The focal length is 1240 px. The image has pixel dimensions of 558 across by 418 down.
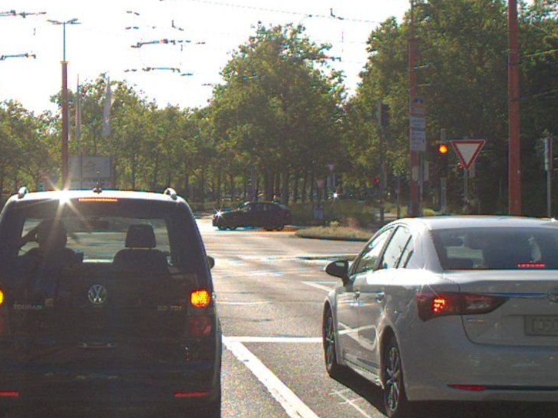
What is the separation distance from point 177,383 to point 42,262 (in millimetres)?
2059

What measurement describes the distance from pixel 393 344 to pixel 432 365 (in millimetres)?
1013

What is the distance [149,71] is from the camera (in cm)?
3665

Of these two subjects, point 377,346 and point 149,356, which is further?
point 377,346

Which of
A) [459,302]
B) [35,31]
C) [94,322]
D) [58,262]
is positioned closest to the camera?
[94,322]

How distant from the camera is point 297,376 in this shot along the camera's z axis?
11.6 meters

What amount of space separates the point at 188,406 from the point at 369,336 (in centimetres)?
232

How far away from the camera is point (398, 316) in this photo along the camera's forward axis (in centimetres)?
914

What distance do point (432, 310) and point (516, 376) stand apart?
67cm

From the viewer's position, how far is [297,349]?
45.6 ft

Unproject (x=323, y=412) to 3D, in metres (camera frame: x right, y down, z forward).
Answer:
(0.33, 1.48, 9.65)

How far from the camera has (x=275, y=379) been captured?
11279 millimetres

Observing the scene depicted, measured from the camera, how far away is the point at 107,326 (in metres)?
7.92

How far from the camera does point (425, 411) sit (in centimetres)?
908

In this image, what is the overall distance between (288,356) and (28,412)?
5.59m

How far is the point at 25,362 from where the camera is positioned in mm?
7838

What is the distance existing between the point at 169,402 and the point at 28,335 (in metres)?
0.98

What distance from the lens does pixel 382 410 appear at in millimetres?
9735

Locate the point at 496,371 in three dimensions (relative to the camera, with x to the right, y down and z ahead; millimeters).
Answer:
(1400, 1007, 8374)

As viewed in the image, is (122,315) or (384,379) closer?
(122,315)

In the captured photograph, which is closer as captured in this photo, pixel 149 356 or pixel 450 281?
pixel 149 356

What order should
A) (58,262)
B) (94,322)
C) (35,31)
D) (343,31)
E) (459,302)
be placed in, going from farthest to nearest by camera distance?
(343,31) > (35,31) > (58,262) > (459,302) > (94,322)

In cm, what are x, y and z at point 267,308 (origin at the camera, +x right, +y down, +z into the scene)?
(-20, 148, 1957)
